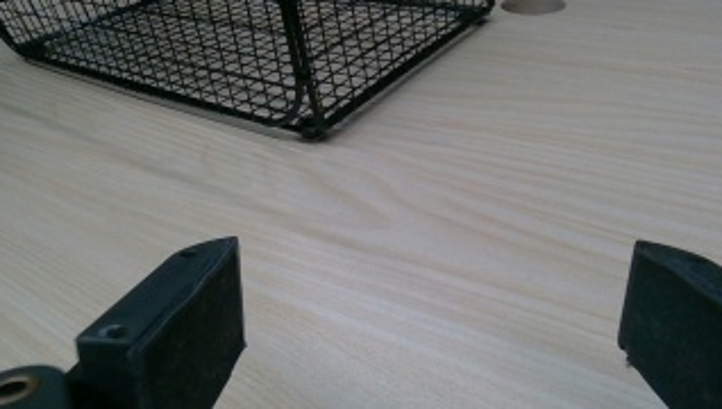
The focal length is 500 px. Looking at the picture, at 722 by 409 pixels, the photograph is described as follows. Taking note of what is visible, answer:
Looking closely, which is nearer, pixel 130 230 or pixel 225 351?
pixel 225 351

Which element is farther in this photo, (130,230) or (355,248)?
(130,230)

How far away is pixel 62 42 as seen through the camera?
1.389 feet

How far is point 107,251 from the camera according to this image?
20.8 centimetres

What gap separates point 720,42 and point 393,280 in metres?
0.269

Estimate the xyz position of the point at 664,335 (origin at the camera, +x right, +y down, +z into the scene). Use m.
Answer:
(0.048, 0.021, 0.074)

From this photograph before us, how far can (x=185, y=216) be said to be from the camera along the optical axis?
220mm

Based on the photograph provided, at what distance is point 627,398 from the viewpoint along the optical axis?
12.7cm

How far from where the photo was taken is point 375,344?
15.4 cm

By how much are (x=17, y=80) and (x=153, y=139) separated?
0.179 metres

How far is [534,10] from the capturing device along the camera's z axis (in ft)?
1.219

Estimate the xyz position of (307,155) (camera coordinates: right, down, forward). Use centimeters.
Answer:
(-2.6, -2.4, 24.8)

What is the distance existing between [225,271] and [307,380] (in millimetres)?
77

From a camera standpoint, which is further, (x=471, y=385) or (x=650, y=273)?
(x=471, y=385)

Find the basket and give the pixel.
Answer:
(278,32)

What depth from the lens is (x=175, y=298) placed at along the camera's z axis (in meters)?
0.069

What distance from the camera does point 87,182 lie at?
253 millimetres
